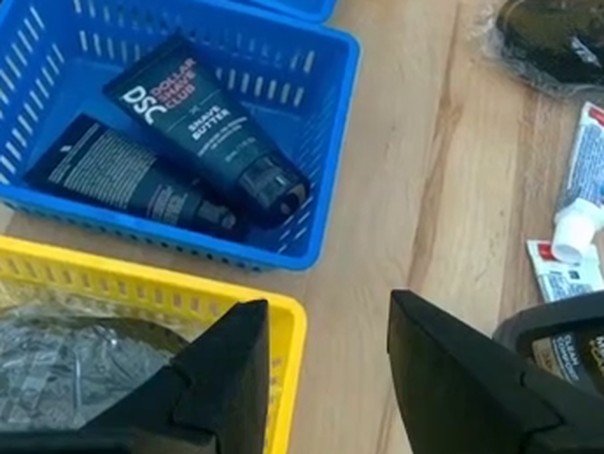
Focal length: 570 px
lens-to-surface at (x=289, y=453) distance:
24.1 centimetres
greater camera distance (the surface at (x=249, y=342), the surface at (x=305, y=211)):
the surface at (x=305, y=211)
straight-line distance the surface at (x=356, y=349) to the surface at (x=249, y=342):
18.6 centimetres
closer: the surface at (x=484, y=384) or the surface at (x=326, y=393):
the surface at (x=484, y=384)
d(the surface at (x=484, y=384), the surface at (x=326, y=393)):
19.0 centimetres
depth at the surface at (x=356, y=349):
26.1 centimetres
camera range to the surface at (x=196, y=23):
25.4 centimetres
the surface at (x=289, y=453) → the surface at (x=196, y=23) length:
19.3 centimetres
